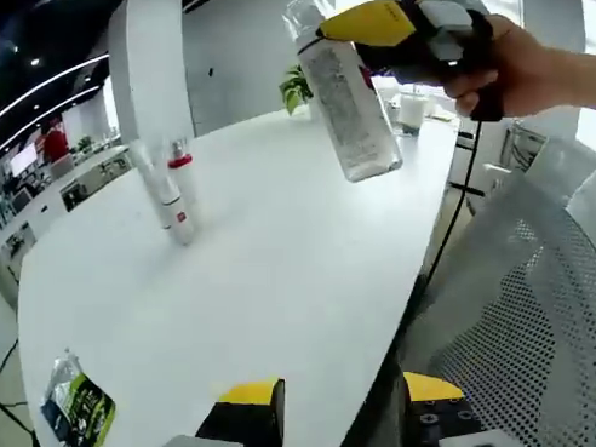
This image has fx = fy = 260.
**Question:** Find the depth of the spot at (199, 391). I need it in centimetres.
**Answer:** Close to 18.8 centimetres.

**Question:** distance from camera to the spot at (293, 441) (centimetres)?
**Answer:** The camera is 14.5 centimetres from the spot at (293, 441).

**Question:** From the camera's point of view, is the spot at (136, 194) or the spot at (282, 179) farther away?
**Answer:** The spot at (136, 194).

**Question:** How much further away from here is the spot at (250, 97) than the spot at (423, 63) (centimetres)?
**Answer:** By about 271.8 centimetres.

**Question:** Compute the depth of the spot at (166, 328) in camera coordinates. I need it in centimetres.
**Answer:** Estimated at 25.5 centimetres.

